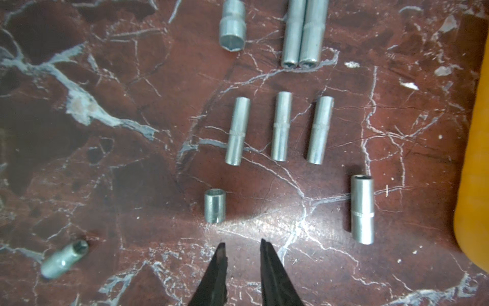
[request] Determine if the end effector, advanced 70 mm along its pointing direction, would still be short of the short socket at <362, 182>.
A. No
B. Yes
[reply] A.
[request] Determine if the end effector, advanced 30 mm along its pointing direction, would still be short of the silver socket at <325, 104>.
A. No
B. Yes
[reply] B.
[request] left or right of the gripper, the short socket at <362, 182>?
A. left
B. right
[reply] B.
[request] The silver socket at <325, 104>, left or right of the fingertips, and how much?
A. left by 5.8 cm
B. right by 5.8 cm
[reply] B.
